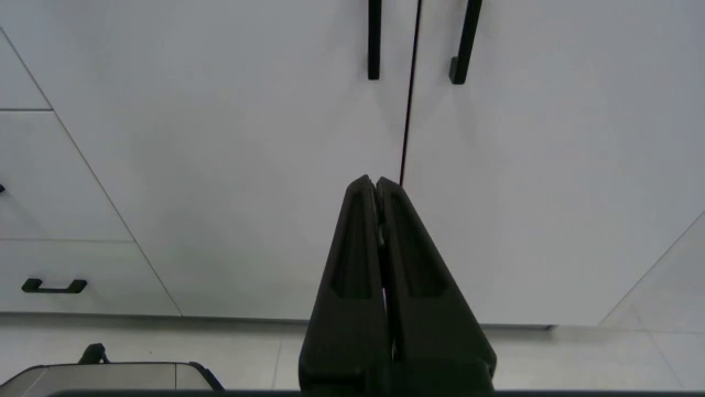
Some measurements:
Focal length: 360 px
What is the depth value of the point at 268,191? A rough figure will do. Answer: Close to 43 cm.
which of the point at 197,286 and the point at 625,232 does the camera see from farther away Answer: The point at 197,286 is the farther one.
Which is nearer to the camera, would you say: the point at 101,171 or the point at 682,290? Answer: Should be the point at 101,171.
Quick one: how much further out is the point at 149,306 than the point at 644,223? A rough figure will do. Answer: That's about 19 cm.
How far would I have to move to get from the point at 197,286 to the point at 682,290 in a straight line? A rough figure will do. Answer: Roughly 96 cm in a straight line.
